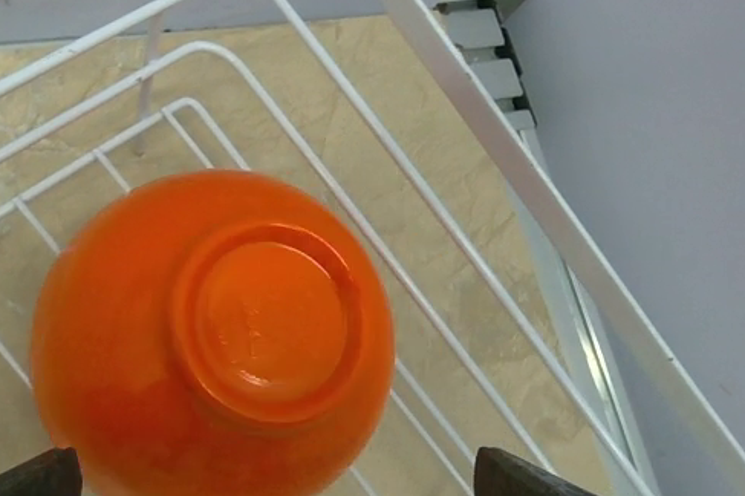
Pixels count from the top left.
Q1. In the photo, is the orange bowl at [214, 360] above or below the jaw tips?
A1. Above.

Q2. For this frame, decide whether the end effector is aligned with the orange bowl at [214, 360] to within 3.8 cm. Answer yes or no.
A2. Yes.

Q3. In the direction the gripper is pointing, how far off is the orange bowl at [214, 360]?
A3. 0.012 m.

